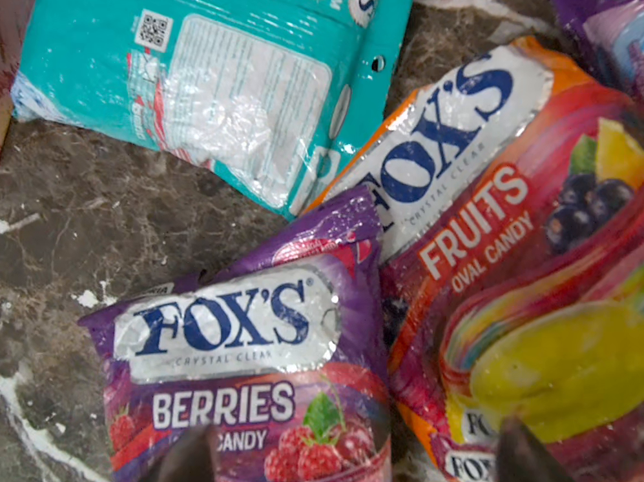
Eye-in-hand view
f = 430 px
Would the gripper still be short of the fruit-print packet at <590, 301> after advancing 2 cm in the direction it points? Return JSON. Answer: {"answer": true}
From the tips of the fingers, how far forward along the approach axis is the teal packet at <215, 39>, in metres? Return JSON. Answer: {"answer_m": 0.108}
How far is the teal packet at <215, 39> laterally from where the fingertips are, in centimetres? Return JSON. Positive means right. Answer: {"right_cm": -5.3}
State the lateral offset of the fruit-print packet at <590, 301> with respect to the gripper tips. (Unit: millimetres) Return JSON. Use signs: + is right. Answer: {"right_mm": 63}
